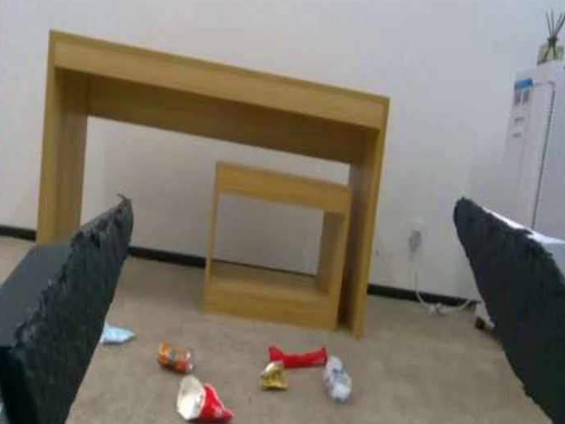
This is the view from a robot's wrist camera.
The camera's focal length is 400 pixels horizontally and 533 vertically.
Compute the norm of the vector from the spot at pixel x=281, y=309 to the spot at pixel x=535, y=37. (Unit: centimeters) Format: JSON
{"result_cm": 191}

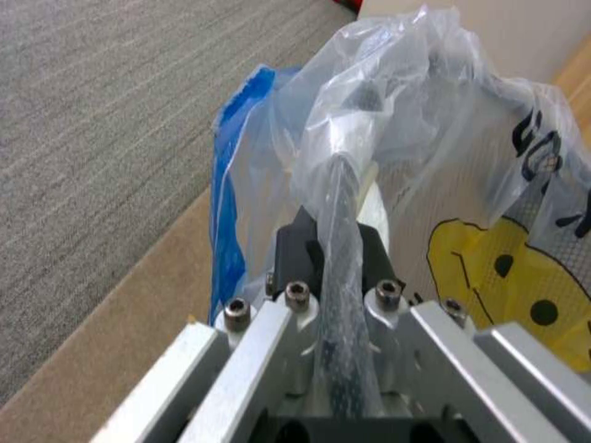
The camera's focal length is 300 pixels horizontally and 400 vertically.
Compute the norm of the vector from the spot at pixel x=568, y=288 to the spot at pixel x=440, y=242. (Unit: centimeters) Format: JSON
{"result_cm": 7}

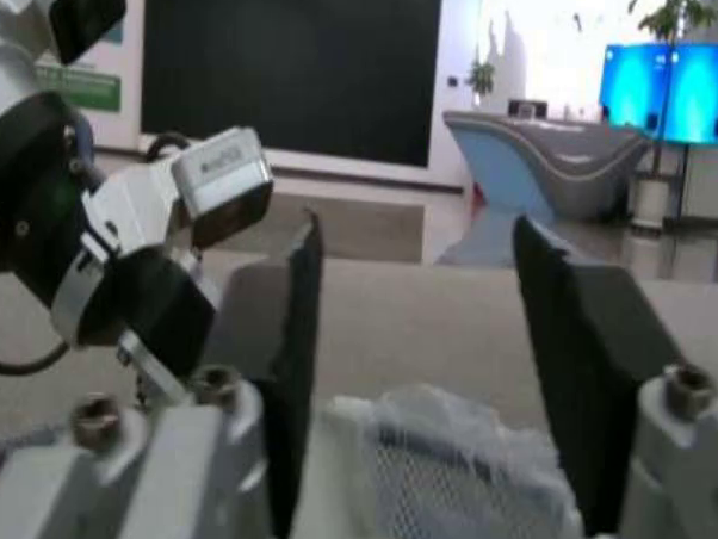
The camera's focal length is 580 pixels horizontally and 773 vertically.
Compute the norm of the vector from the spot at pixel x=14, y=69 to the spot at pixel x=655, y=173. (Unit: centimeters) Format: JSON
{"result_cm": 702}

